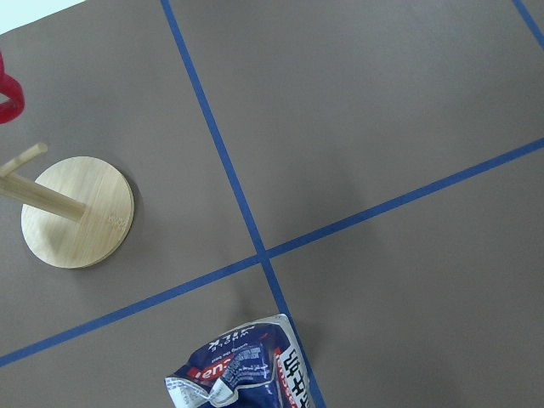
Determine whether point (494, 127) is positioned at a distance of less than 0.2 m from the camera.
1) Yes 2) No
2
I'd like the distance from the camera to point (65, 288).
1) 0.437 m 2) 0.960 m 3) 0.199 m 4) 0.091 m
1
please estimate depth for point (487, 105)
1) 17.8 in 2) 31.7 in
1
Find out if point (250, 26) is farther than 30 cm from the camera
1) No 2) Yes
2
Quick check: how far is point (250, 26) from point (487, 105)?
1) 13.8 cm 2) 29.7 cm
2
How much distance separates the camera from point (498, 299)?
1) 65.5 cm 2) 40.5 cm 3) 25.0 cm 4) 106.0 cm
2
